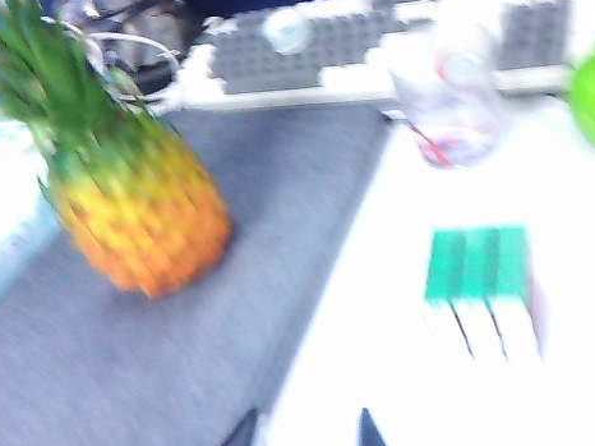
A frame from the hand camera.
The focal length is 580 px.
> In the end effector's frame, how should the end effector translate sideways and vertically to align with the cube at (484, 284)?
To line the gripper up with the cube at (484, 284) in its own frame, it should move 6.9 centimetres right and 12.1 centimetres down.
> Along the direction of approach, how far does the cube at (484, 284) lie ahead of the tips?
Moving straight along its axis, the tool tip reaches the level of the cube at (484, 284) after 17.6 centimetres.
